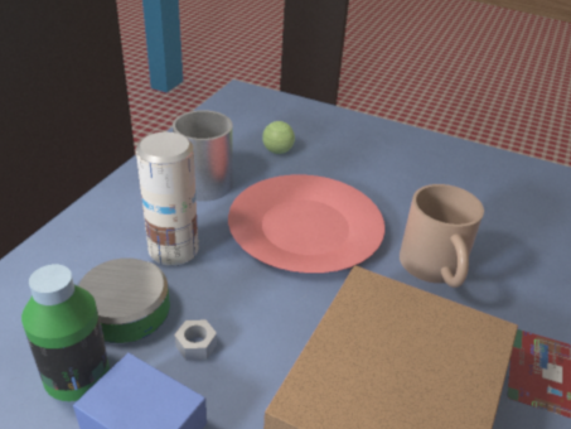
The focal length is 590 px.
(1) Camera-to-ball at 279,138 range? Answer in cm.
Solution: 77.0 centimetres.
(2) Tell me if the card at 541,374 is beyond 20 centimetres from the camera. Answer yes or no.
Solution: Yes.
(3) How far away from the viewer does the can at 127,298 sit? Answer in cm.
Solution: 52.8 centimetres.
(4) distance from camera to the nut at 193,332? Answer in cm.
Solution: 53.7 centimetres.
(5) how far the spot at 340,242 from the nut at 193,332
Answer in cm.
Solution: 20.2 centimetres.
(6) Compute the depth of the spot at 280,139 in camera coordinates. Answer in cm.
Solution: 77.0 centimetres.
